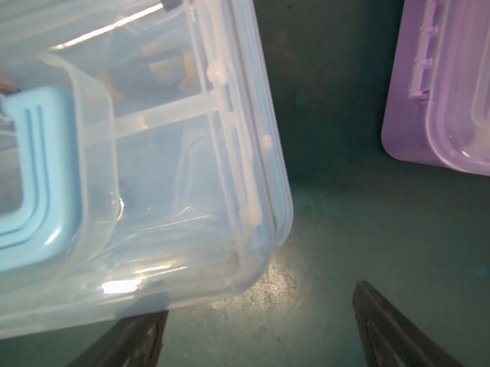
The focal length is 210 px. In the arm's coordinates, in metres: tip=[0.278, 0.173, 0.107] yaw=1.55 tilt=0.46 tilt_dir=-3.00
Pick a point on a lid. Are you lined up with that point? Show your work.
Lid: at (480, 69)
Going straight down, the gripper lands at: (263, 239)
Offset right in the picture ≈ 0.111 m
Offset up in the picture ≈ 0.103 m
Picture right, in the arm's axes = (cos(yaw), sin(yaw)) = (cos(1.55), sin(1.55)) = (0.021, 1.000)
Picture up, in the arm's axes = (-sin(yaw), cos(yaw)) = (-1.000, 0.021)
Move = offset right × picture right + offset up × picture up = 0.111 × (0.021, 1.000) + 0.103 × (-1.000, 0.021) = (-0.101, 0.113) m
Goal = tip + move = (0.278, 0.173) + (-0.101, 0.113) = (0.177, 0.286) m
Length of the move = √((-0.101)² + 0.113²) = 0.152 m
Lined up (within 0.02 m)? 0.152 ≥ 0.02, so no
